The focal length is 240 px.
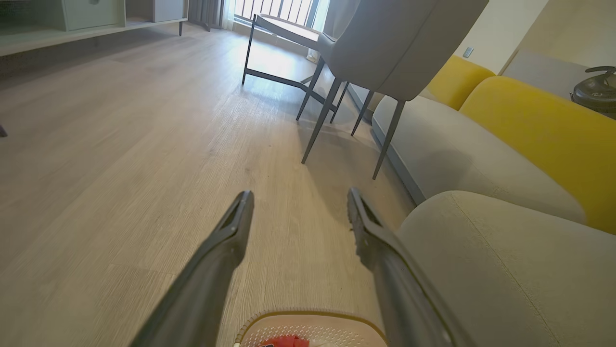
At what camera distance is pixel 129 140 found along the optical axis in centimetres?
88.0

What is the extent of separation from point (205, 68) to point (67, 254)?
159.0 centimetres

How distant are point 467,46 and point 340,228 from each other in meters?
2.591

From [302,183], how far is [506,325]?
735mm

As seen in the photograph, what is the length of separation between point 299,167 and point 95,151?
753 millimetres

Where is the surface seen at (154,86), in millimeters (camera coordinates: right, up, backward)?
(-852, 443, -1297)

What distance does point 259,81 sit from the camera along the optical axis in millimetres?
1898

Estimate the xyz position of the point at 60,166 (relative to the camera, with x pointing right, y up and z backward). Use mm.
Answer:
(-758, -6, -694)

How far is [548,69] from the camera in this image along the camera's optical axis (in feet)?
5.128

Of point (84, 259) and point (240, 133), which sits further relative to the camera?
point (240, 133)

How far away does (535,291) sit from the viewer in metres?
0.382

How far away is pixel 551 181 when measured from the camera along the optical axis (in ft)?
3.019

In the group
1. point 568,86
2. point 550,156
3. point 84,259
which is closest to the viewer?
point 84,259

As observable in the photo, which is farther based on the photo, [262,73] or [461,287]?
[262,73]

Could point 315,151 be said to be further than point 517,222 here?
Yes

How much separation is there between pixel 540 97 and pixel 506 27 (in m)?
1.138

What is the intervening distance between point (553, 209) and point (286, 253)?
3.017 feet

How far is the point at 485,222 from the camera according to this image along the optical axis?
0.514 meters

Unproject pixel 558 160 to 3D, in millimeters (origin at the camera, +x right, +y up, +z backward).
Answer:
(1225, 21, -1085)

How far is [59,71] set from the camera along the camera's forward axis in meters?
1.126

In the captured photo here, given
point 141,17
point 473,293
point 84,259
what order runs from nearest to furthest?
point 473,293, point 84,259, point 141,17

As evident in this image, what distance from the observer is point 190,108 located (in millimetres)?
1213

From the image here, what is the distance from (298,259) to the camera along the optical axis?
2.269 ft
